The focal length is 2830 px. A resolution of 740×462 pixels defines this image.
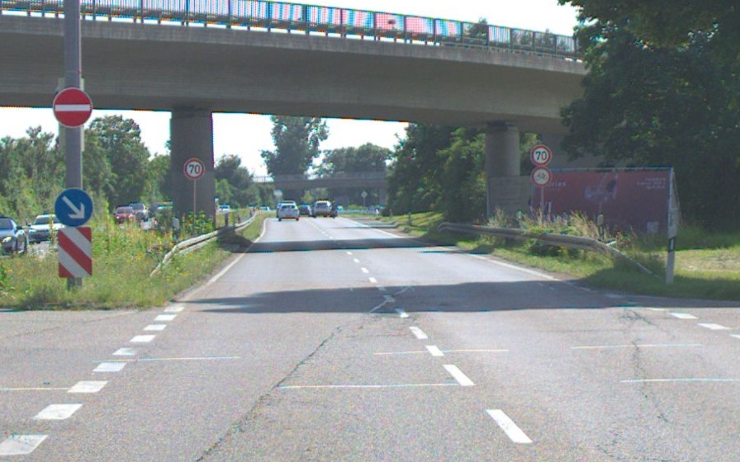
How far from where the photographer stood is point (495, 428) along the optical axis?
19346 mm

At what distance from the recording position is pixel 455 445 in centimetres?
1805

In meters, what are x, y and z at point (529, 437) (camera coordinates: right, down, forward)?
(1.05, 1.35, 18.58)

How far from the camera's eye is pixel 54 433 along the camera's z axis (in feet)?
62.8

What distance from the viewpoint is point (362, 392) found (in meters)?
23.5

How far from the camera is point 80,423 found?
65.4 ft

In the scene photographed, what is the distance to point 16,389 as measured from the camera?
928 inches

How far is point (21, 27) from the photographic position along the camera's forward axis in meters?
78.4

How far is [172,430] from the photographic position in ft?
63.4

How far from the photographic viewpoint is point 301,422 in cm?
2012
